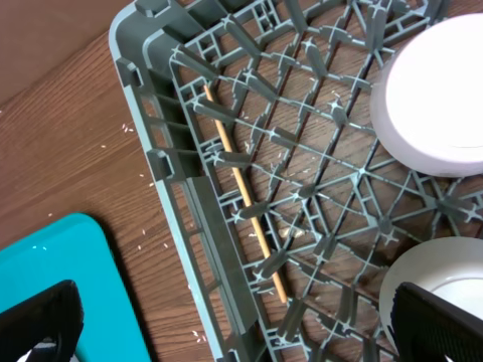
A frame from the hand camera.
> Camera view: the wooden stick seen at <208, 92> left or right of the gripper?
left
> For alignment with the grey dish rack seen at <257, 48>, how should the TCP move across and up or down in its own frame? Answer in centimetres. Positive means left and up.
[-2, 5]
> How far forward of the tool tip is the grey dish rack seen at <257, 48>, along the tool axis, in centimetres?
29
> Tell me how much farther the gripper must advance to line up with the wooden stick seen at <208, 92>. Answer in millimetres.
289
